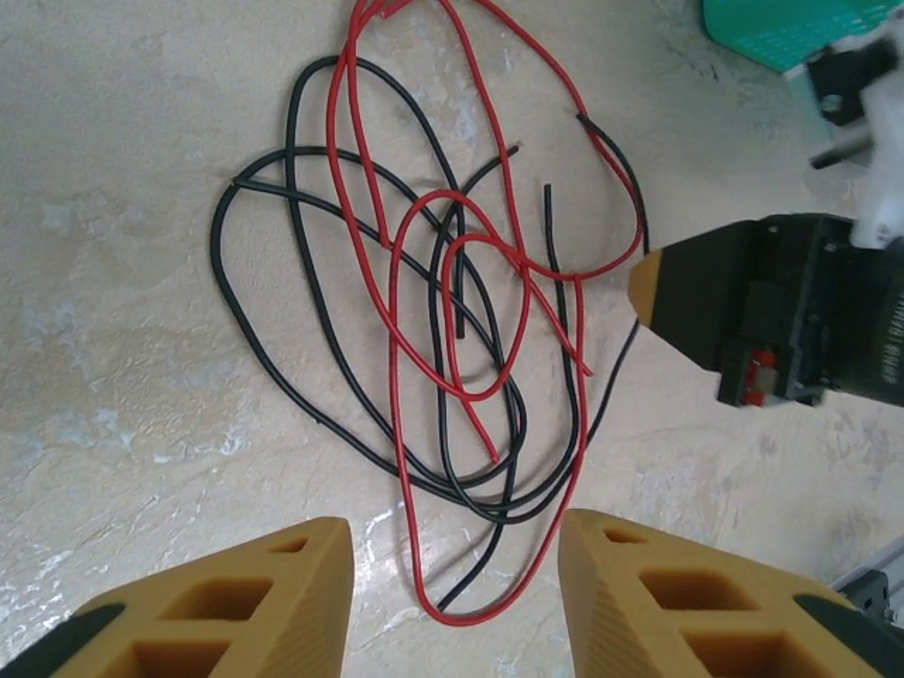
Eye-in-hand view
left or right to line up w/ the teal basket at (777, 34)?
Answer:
Right
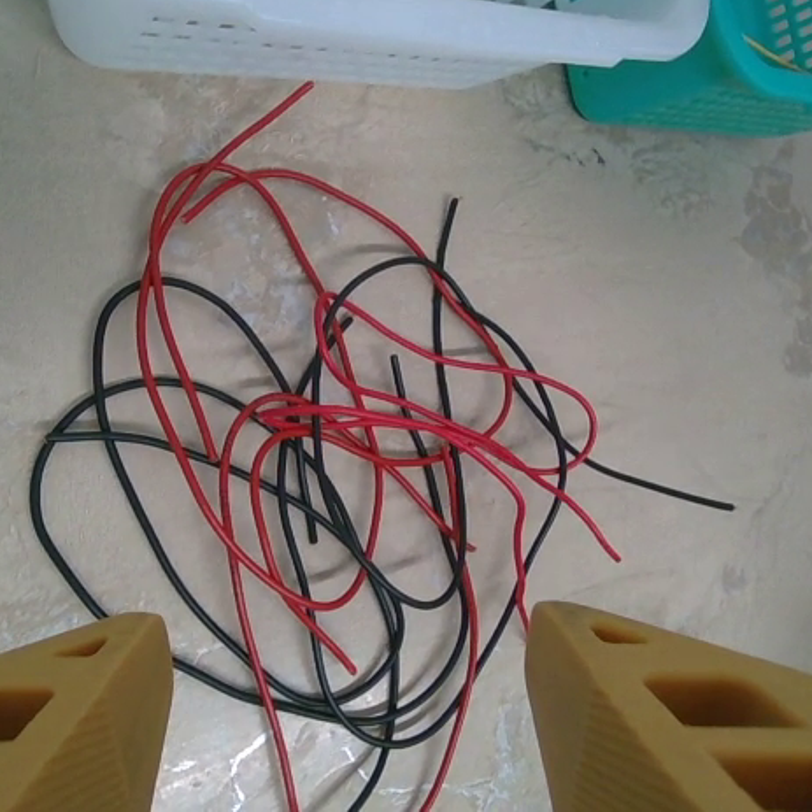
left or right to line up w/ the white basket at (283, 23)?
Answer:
Left
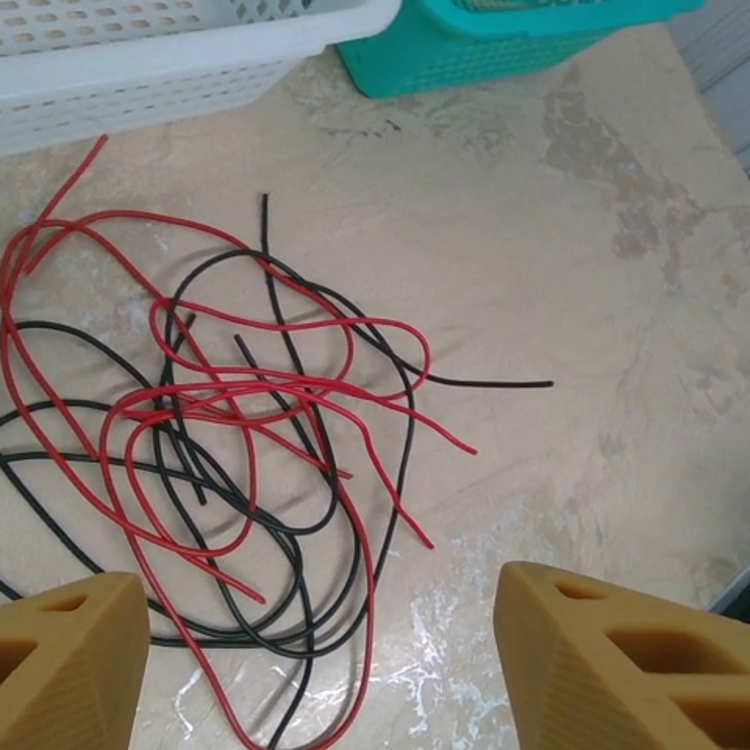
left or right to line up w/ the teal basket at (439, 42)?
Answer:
Right
